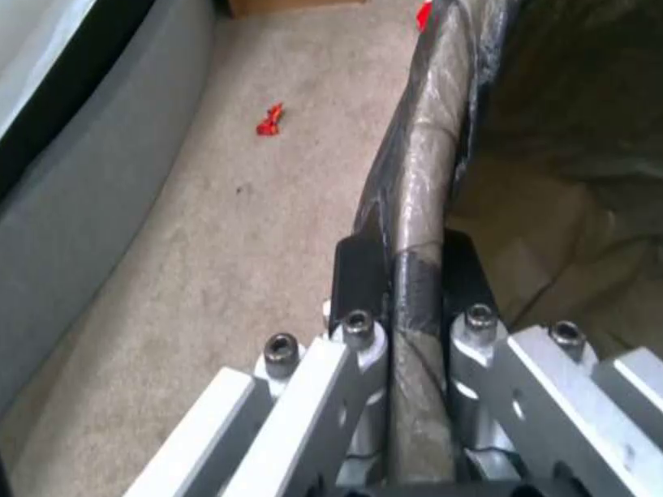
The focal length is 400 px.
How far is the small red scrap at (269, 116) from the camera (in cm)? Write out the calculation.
True size ≈ 6.0 cm
Opposite edges: (266, 135), (272, 106)
Size in the image = √((272 − 266)² + (135 − 106)²) = 30 px
Distance from the camera = focal length × true size ÷ size in the image = 400 × 6.0 ÷ 30 = 80.0 cm
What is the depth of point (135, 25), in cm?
70.8
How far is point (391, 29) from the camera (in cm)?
101.0
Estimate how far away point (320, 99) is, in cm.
86.9
